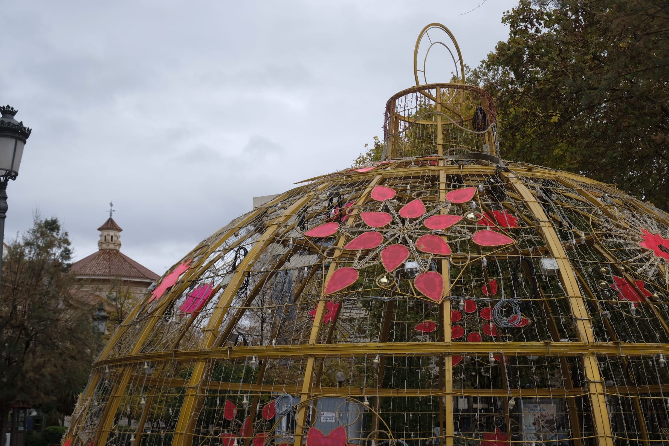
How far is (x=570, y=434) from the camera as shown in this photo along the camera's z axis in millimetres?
7820

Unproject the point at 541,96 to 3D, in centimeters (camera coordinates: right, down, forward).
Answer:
(515, -314, 1514)

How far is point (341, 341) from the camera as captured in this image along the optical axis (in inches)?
492

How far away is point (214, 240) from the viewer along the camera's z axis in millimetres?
8844

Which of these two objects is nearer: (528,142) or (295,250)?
(295,250)

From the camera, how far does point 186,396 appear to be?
6309mm

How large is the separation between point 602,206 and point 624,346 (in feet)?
7.84

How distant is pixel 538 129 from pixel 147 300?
11388mm

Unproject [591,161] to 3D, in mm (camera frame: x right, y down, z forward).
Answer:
(6132, -1467, 14508)

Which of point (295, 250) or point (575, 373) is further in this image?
point (575, 373)

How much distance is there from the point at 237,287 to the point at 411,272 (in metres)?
2.11

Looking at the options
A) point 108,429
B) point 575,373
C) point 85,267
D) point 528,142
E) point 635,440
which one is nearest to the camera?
point 635,440

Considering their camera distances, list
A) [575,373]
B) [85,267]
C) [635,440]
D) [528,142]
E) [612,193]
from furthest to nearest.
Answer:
[85,267] → [528,142] → [575,373] → [612,193] → [635,440]

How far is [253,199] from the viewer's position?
17.1 m

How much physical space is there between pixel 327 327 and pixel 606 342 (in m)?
5.74

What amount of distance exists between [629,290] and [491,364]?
8.06ft

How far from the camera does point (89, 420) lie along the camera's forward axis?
7.93 meters

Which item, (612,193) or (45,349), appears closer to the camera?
(612,193)

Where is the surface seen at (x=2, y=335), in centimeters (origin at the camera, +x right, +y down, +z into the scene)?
(-1369, 463, 2508)

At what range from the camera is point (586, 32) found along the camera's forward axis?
14.4 meters

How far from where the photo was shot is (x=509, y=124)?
53.5ft

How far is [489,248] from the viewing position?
11.2 m

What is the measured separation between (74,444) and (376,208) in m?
4.89
